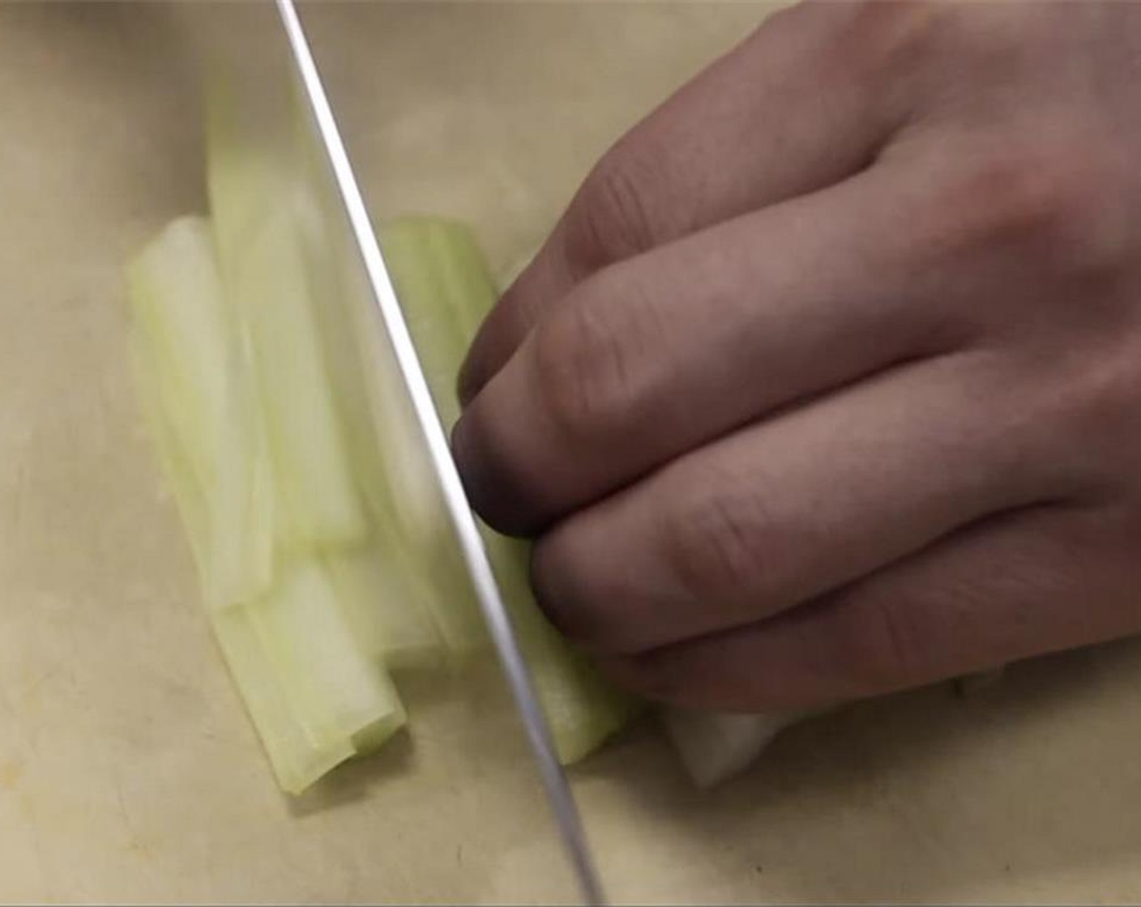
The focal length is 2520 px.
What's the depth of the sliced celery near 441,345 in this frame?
29.0 centimeters
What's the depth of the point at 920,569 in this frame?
25.6 centimeters
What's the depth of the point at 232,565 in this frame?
27.5 centimeters
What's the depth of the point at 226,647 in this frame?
27.4 centimeters
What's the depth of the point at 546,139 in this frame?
32.1 centimeters
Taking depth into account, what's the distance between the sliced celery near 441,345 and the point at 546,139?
4.3 centimeters
